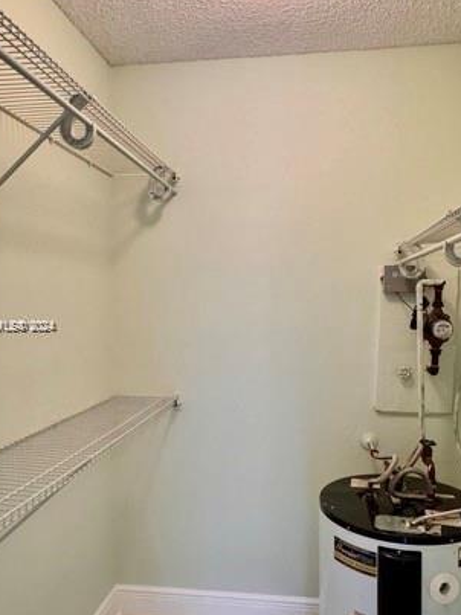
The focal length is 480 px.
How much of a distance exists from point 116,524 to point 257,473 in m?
0.69

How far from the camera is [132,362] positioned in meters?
2.14

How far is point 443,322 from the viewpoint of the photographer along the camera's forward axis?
179cm

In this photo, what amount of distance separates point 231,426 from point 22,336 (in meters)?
0.96

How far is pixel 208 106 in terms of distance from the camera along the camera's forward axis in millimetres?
2078

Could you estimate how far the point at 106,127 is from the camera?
1.73m

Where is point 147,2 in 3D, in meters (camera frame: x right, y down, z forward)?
(-0.28, -1.05, 1.71)

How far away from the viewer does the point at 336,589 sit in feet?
4.89

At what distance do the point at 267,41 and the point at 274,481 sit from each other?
1.79 metres

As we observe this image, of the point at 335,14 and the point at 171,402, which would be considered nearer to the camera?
the point at 335,14

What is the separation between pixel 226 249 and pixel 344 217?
0.51 m

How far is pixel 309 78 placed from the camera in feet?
6.59

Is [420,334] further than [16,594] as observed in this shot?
Yes

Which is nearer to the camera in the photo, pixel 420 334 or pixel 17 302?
pixel 17 302

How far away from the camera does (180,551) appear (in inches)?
82.8

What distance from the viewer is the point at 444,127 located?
6.33ft

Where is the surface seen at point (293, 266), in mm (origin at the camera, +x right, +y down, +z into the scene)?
(268, -170, 2023)

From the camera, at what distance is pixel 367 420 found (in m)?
1.97

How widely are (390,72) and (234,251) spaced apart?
0.95m

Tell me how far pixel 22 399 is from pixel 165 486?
2.87 ft

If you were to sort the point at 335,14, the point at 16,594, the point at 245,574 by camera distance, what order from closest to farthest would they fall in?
the point at 16,594 → the point at 335,14 → the point at 245,574

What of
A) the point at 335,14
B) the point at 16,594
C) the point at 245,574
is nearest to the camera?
the point at 16,594

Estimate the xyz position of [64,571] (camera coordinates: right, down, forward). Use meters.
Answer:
(-0.60, 0.96, 1.72)
